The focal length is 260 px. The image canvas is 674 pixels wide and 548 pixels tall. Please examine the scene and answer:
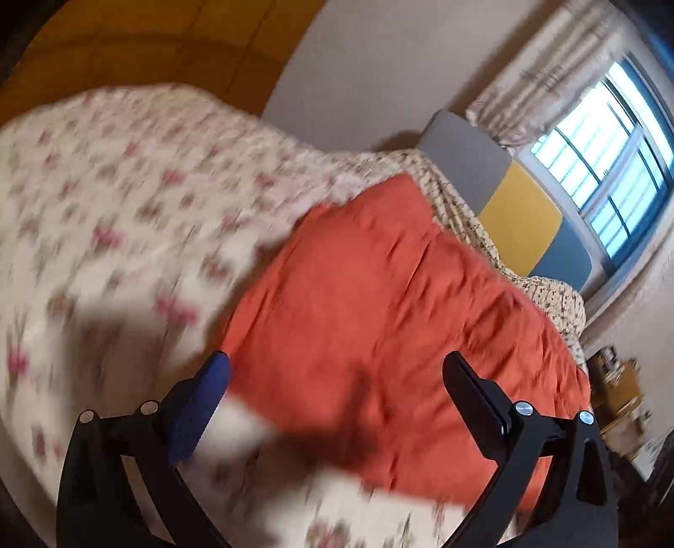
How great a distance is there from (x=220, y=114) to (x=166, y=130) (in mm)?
167

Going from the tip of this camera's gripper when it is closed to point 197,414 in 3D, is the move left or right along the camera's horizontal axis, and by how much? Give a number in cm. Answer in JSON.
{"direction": "left", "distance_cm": 4.7}

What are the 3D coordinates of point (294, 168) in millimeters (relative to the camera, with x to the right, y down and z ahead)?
(-65, -178, 378)

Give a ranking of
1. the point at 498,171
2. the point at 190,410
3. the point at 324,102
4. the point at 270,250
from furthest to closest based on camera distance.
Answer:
the point at 324,102 > the point at 498,171 > the point at 270,250 > the point at 190,410

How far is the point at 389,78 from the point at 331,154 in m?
0.794

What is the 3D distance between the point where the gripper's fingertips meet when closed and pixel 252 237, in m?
0.147

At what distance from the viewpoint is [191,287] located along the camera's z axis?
0.540 ft

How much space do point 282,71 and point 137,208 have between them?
5.178ft

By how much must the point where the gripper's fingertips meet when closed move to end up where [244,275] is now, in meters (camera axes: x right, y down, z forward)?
(-0.071, -0.040, 0.065)

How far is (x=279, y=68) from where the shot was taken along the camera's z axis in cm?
113.9

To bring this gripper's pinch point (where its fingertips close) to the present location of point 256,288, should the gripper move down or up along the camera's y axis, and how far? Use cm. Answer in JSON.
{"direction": "up", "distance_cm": 3.1}

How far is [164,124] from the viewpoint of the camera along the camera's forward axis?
316mm

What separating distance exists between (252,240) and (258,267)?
0.034 m

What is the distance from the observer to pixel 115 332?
0.115 m

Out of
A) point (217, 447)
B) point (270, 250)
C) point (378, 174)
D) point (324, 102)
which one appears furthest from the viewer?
point (324, 102)

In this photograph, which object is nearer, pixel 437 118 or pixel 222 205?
pixel 222 205

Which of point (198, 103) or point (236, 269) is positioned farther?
point (198, 103)

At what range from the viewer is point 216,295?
171 mm

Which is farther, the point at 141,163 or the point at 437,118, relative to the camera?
the point at 437,118

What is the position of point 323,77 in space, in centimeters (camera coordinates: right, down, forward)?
(-7.4, -117.7, 116.0)

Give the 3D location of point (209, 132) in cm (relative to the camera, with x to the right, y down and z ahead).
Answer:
(-21.7, -25.7, 35.7)

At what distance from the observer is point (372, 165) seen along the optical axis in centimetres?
70.0

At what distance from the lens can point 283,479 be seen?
0.352 feet

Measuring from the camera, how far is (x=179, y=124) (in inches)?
13.19

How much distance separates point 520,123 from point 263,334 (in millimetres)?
1340

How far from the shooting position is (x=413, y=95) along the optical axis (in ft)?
3.461

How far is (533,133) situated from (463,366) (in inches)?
53.65
